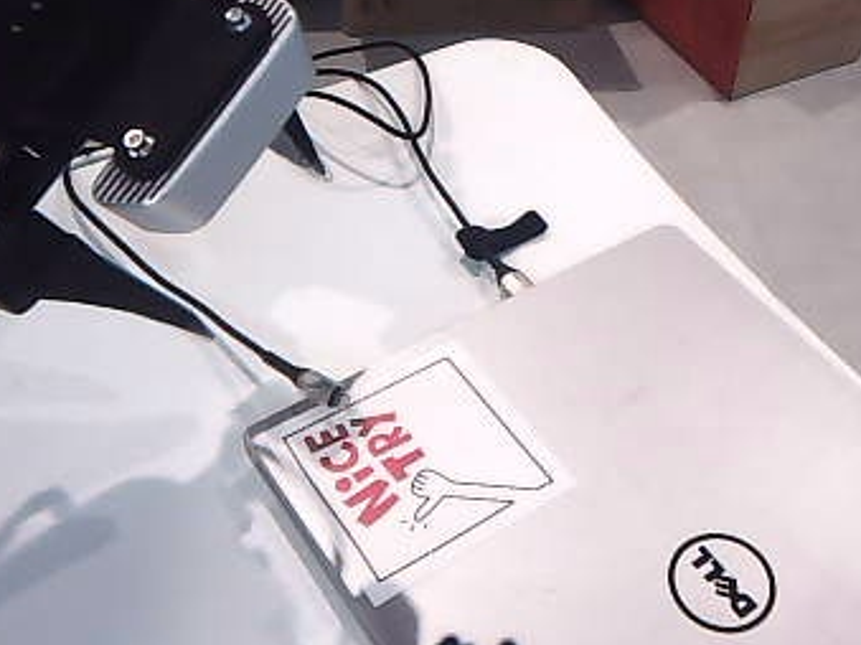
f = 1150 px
If the left and right halves of the photo were swapped, would the silver Dell laptop end up in the right half?
no
Should someone behind the camera, looking the same way, grab the silver Dell laptop with their left or right hand if they want to reach across their body?
left
